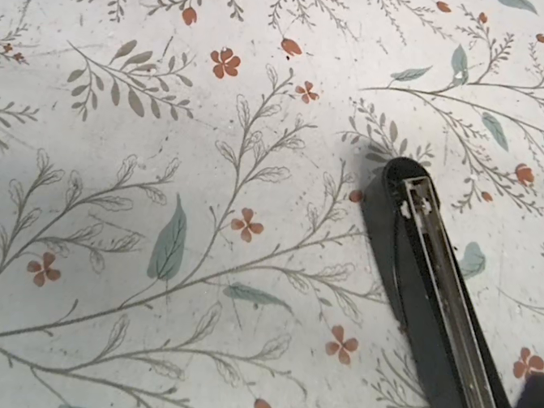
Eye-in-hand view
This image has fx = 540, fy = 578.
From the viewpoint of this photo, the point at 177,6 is 27.5cm away.
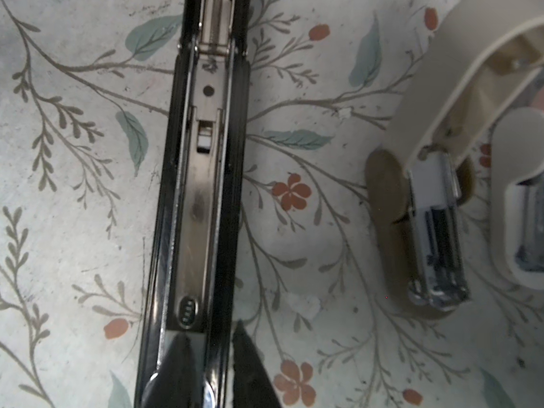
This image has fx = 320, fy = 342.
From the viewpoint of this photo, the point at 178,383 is 7.5cm away.
